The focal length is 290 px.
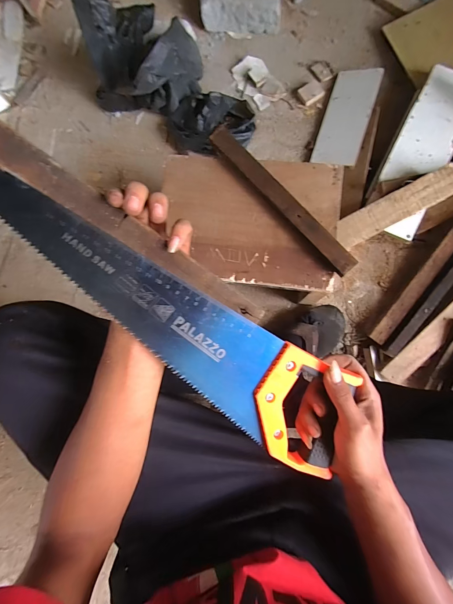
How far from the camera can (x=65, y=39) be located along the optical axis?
0.87 meters

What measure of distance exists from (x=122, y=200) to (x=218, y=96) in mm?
651

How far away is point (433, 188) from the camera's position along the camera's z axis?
605 mm

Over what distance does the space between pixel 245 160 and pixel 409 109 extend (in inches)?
18.25

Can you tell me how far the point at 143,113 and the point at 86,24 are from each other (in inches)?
8.20

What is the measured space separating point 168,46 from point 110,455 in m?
0.78

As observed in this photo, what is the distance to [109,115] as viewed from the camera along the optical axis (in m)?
0.81

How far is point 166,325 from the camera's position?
0.27 m

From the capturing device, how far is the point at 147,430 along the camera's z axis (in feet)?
1.01

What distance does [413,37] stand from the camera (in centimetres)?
72.4

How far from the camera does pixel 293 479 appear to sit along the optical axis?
36.4cm

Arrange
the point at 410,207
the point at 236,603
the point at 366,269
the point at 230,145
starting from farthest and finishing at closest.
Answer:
the point at 366,269
the point at 410,207
the point at 230,145
the point at 236,603

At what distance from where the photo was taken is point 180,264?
0.26 meters

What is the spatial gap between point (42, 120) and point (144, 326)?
0.91 meters

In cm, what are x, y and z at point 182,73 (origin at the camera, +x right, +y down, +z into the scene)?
(-10.1, -52.7, 67.4)

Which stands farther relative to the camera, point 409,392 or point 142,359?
point 409,392

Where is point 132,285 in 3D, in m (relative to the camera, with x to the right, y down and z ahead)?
(-0.081, -0.014, 0.254)

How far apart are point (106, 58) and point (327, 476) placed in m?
0.92

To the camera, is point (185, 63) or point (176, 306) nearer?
point (176, 306)

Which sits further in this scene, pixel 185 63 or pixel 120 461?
pixel 185 63

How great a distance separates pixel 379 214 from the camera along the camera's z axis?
0.63 metres

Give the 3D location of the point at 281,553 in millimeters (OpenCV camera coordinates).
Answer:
(58, 266, 310)

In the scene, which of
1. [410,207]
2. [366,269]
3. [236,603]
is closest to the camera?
[236,603]
